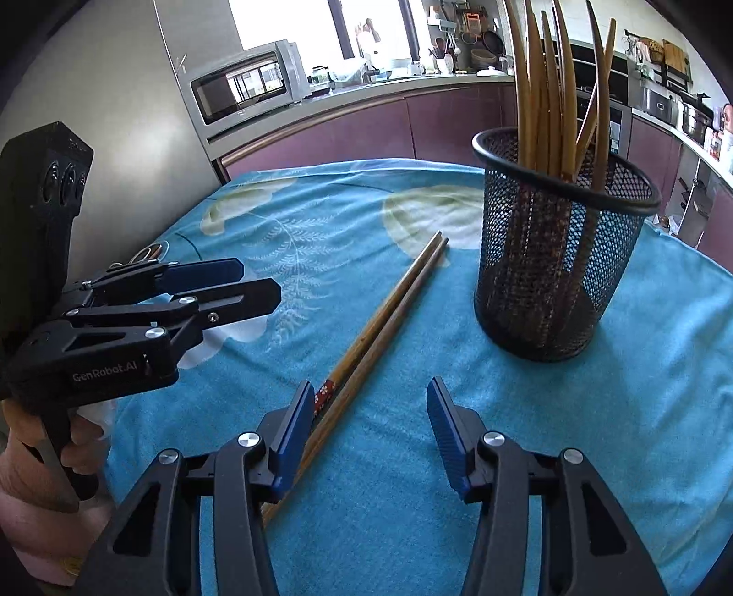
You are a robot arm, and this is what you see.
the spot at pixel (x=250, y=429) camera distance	138mm
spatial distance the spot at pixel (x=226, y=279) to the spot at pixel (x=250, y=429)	97mm
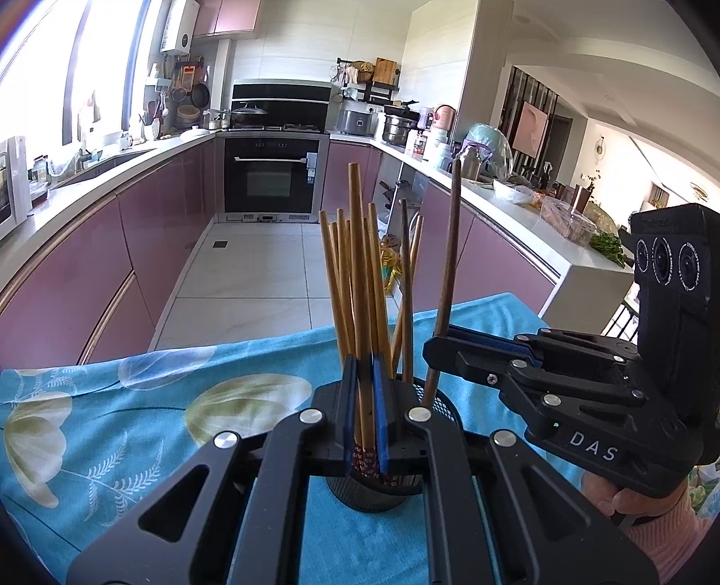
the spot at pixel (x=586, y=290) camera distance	594mm
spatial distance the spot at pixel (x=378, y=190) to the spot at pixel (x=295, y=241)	738mm
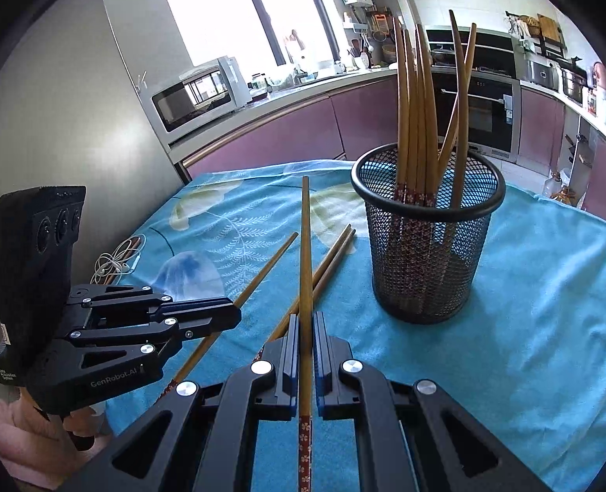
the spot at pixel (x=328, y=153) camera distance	1072mm
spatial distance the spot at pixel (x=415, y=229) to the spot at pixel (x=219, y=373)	171mm
